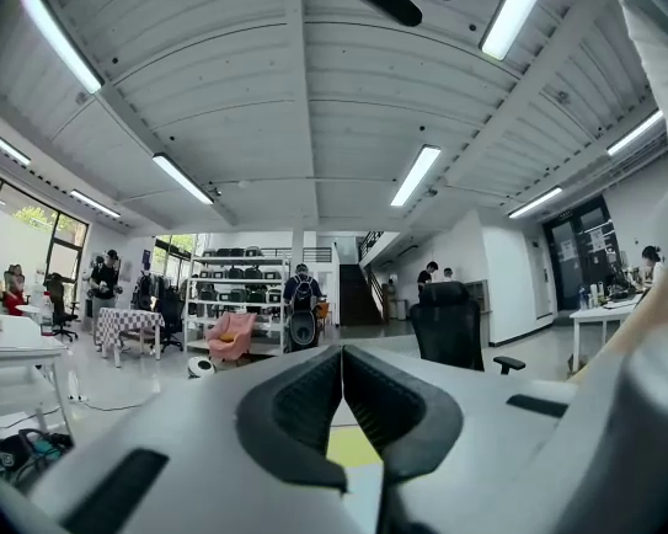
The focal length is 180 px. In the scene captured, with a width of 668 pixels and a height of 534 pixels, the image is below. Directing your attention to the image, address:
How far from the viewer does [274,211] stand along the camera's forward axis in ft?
11.56

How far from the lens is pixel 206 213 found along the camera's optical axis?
3364 millimetres

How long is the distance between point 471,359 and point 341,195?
288.0 centimetres

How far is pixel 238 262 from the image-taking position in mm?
3378

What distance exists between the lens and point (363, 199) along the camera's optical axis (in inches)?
125.55

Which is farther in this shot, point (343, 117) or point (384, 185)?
point (384, 185)

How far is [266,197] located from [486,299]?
4.45 meters

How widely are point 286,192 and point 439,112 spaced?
244.5 centimetres

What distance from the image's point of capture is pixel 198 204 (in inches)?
118.39

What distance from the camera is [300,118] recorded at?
1.41 metres

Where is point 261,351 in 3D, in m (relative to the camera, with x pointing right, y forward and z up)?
(-1.237, 2.951, -1.448)

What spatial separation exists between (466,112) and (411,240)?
359.1 centimetres

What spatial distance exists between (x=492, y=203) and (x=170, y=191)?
239.20 inches

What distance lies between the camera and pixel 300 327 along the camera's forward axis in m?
2.34

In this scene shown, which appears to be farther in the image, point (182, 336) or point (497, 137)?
point (182, 336)

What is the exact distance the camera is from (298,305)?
7.926ft

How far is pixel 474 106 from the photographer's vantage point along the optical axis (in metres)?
1.20

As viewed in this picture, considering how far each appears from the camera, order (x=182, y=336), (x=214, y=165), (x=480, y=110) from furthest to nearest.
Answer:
(x=182, y=336) → (x=214, y=165) → (x=480, y=110)

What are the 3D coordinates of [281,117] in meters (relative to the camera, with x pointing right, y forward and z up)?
(-0.553, 1.540, 1.519)

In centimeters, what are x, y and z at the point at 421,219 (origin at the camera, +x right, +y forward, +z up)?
(194.5, 382.5, 104.6)

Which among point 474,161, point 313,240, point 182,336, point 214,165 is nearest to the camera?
point 474,161

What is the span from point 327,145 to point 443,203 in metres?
2.48

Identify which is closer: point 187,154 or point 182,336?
point 187,154
